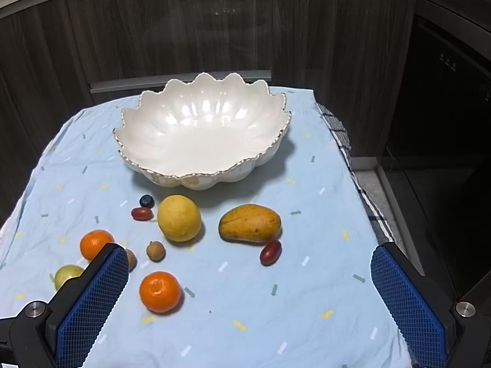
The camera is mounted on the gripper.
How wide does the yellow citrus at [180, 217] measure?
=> 5.4 centimetres.
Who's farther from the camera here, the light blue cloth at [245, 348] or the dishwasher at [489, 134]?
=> The dishwasher.
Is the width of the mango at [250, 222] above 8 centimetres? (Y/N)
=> N.
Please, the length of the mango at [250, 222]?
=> 7.5 centimetres.
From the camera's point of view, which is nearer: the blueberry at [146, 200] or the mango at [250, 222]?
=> The mango.
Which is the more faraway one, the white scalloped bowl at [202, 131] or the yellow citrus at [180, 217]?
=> The white scalloped bowl.
